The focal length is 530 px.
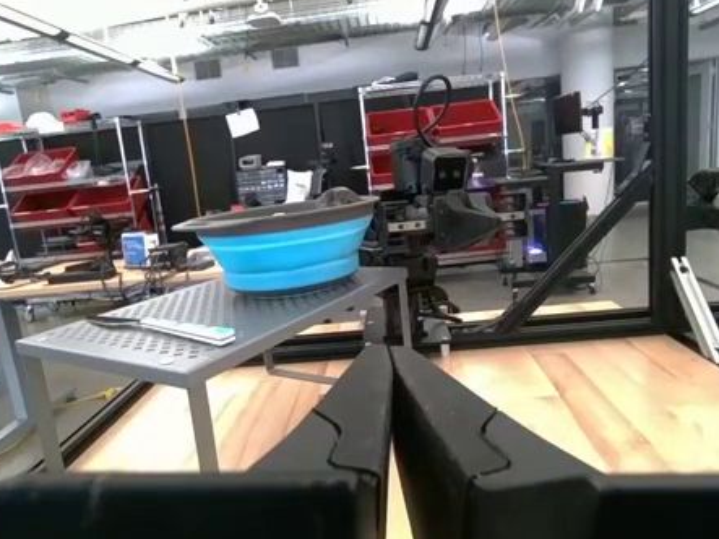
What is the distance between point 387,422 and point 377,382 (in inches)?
0.47

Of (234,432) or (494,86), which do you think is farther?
(494,86)

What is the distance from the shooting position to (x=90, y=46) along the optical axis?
4.19m

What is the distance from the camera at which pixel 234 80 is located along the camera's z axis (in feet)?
15.55

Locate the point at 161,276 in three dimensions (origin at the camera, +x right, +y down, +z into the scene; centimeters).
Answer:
(-76.5, 2.9, 200.2)

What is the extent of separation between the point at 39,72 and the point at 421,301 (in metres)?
5.32

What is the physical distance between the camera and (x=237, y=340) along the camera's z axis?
40.0 cm

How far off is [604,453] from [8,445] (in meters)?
2.72

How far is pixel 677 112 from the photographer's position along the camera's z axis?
67.4 centimetres

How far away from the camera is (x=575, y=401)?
0.56 metres

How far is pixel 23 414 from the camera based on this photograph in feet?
8.22

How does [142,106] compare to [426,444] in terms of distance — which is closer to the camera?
[426,444]

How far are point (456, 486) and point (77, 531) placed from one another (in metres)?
0.04

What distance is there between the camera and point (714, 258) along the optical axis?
167.31 inches

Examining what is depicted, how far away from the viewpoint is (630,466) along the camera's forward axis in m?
0.44

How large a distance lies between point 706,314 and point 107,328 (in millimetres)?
685

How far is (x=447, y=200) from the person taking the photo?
595 millimetres

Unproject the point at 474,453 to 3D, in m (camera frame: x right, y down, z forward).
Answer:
(0.014, 0.022, 0.063)

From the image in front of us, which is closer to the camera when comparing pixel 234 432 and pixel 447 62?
pixel 234 432

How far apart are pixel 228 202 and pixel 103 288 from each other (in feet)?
9.14

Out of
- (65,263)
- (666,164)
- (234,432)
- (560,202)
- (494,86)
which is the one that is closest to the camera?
(234,432)

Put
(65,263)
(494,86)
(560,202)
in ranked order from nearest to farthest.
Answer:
(65,263)
(560,202)
(494,86)

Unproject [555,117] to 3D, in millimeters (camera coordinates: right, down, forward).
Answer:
(1427, -1103, 3884)
